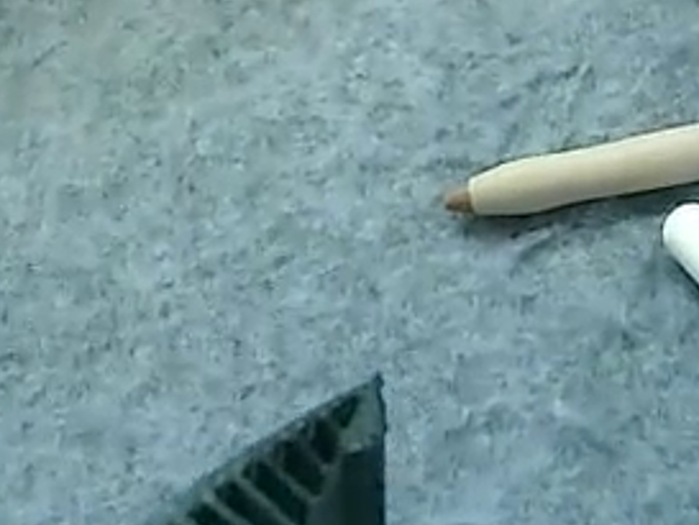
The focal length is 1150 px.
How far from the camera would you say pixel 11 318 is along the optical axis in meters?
0.26

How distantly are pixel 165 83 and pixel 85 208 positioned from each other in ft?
0.12

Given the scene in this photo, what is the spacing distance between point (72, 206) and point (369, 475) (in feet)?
0.55

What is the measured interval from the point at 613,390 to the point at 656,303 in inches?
0.76

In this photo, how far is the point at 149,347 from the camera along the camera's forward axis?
0.812 feet

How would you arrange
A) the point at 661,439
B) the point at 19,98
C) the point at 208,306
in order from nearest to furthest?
the point at 661,439 < the point at 208,306 < the point at 19,98

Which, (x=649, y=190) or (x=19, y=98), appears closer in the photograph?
(x=649, y=190)

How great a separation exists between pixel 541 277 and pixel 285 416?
5.8 centimetres

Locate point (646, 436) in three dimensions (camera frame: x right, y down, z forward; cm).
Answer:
(5.4, 3.2, 20.8)

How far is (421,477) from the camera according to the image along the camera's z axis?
0.22 metres

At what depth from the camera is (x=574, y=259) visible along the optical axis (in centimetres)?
22.7

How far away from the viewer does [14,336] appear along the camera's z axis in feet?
0.85

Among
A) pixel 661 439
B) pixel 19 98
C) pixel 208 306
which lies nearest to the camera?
pixel 661 439

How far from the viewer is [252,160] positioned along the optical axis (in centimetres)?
26.1

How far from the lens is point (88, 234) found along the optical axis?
0.27m

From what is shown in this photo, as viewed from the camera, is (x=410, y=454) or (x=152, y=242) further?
(x=152, y=242)

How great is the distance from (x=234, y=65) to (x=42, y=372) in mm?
83

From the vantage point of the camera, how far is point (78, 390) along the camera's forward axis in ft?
0.81

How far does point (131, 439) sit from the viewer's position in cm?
23.9

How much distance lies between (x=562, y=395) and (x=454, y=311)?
0.093 ft

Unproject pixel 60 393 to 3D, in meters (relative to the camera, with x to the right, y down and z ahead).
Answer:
(-0.061, 0.028, 0.250)

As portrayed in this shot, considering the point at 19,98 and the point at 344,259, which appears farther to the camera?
the point at 19,98

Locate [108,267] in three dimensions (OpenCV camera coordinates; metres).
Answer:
(-0.053, 0.001, 0.260)
